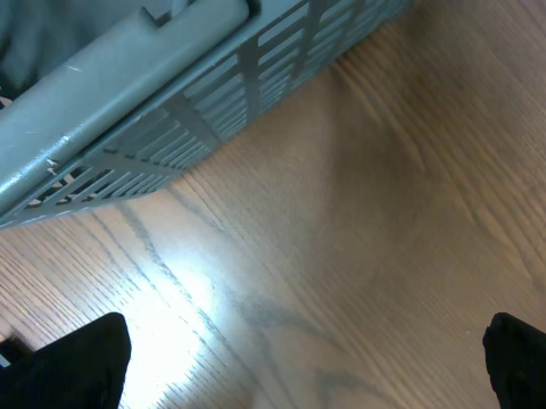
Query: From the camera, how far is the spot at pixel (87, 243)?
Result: The depth of the spot at pixel (87, 243) is 0.355m.
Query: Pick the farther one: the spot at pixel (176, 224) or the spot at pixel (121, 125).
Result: Given the spot at pixel (176, 224) and the spot at pixel (121, 125), the farther one from the lens is the spot at pixel (176, 224).
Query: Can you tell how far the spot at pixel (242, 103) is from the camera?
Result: The estimated depth of the spot at pixel (242, 103) from the camera is 0.238m.
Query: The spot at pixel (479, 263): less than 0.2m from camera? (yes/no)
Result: No
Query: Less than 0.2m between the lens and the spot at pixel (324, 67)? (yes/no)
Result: No
